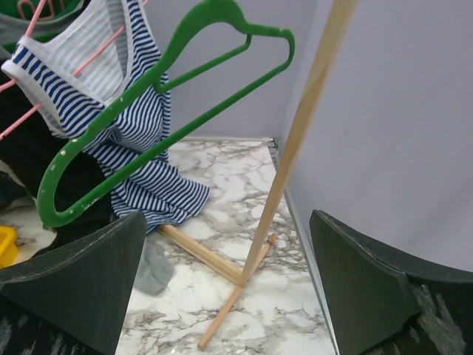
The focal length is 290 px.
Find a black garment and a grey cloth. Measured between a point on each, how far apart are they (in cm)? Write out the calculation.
Black garment: at (28, 149), depth ≈ 43.7 cm
Grey cloth: at (155, 271), depth ≈ 56.5 cm
Difference across the image ≈ 27.5 cm
Depth difference = 56.5 - 43.7 = 12.8 cm
Distance = √(difference across the image² + depth difference²) = √(27.5² + 12.8²) = 30.3 cm
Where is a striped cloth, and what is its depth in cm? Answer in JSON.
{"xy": [155, 190], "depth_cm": 62.2}
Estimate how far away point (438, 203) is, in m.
0.360
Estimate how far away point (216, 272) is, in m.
0.588
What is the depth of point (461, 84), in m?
0.332
